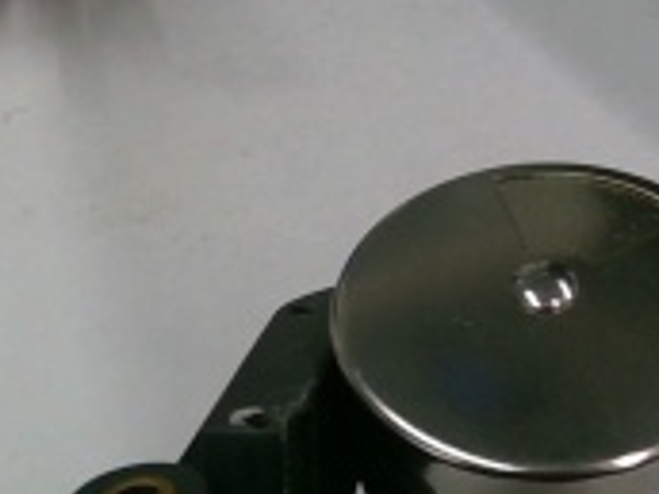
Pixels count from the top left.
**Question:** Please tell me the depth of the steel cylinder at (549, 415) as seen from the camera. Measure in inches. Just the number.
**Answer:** 2.7

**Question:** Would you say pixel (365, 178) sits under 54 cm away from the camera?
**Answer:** yep

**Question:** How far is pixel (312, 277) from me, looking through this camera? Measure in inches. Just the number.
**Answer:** 7.9

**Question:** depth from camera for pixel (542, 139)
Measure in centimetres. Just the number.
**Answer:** 22.2

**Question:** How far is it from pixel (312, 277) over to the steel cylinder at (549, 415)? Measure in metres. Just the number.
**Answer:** 0.133

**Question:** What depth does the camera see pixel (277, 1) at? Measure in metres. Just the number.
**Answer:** 0.312

